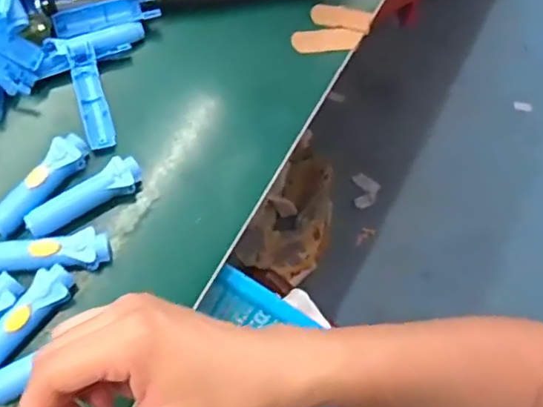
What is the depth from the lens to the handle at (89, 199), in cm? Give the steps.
Edge pixels: (31, 234), (138, 164)
Physical span across the line of sight ≈ 8.3 cm
Apparent span = sqrt((138 - 31)^2 + (234 - 164)^2) = 128 px
Focal length ≈ 570 px
Distance from the camera = focal length * physical span / apparent span = 570 * 8.3 / 128 = 37.0 cm
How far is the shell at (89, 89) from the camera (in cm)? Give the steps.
Edge pixels: (77, 44), (104, 149)
Physical span across the line of sight ≈ 7.6 cm
Apparent span = sqrt((104 - 77)^2 + (149 - 44)^2) = 108 px
Distance from the camera = focal length * physical span / apparent span = 570 * 7.6 / 108 = 40.1 cm
